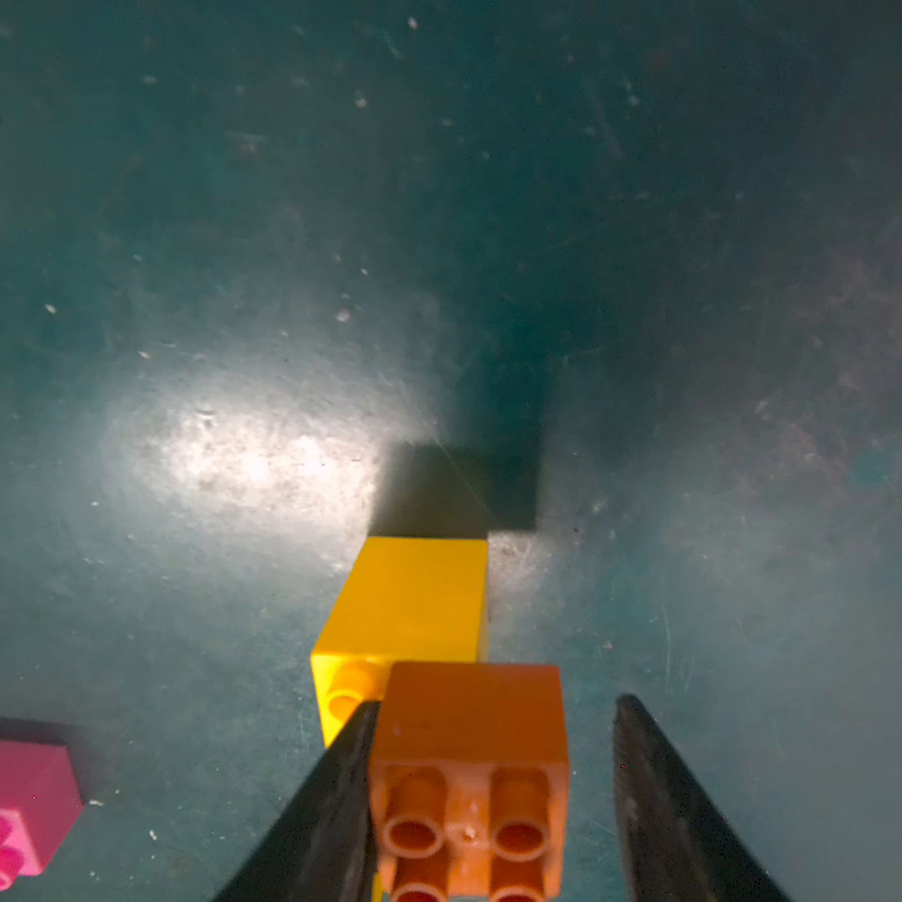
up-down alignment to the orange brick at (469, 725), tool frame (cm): up: 1.9
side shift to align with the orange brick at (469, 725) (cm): left: 0.2
